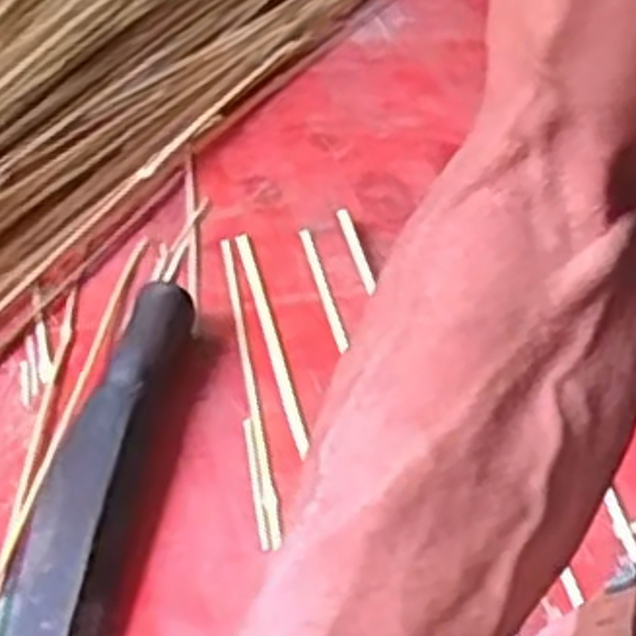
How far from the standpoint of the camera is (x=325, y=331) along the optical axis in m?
0.626

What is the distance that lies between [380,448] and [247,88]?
51.1 centimetres

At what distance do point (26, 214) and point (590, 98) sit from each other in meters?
0.436

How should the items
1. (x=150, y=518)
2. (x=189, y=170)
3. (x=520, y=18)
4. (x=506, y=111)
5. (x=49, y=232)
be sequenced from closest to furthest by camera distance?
1. (x=520, y=18)
2. (x=506, y=111)
3. (x=150, y=518)
4. (x=49, y=232)
5. (x=189, y=170)

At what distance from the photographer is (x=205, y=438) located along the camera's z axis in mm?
562

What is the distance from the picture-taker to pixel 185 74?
758 mm

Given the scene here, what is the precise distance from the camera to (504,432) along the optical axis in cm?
30.6

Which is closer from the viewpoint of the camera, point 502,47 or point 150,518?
point 502,47

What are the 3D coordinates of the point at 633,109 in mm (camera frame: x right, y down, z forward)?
(78, -51, 278)

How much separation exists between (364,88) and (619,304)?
1.667ft

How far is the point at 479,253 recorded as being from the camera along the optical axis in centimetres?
31.1

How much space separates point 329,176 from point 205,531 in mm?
286

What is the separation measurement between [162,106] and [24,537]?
334mm

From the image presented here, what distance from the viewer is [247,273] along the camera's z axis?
658 millimetres

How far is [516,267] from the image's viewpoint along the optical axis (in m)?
0.310

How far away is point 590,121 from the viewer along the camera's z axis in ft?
0.950

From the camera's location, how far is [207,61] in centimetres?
77.7

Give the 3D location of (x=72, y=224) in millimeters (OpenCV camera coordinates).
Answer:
(-145, -55, 658)

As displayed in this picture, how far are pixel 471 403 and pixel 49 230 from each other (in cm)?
40.6

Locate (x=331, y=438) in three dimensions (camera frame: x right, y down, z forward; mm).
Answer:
(4, 33, 312)

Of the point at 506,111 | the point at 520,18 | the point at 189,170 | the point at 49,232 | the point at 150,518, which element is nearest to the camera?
the point at 520,18

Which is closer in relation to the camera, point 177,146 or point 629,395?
point 629,395

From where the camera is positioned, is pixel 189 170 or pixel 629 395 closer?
pixel 629 395
